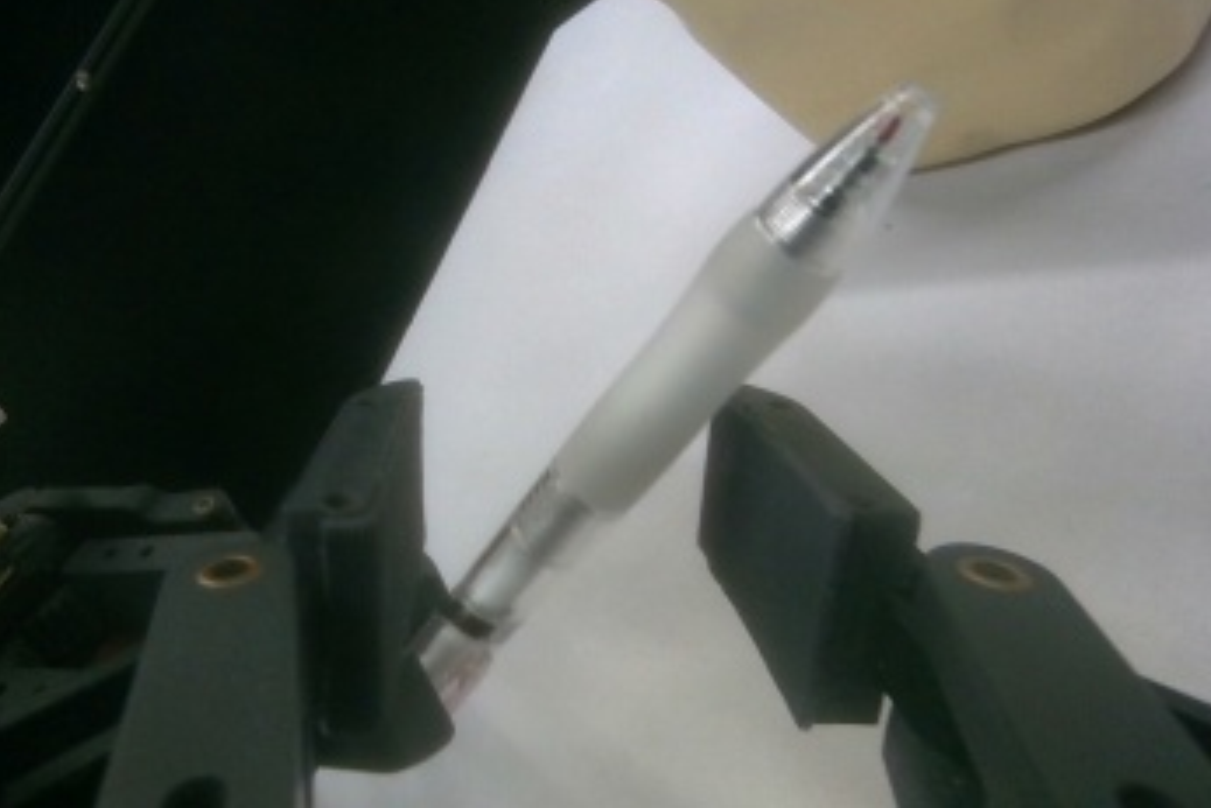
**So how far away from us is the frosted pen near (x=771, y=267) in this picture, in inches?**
Approximately 2.9 in.

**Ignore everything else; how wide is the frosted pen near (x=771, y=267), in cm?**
Approximately 1.1 cm.

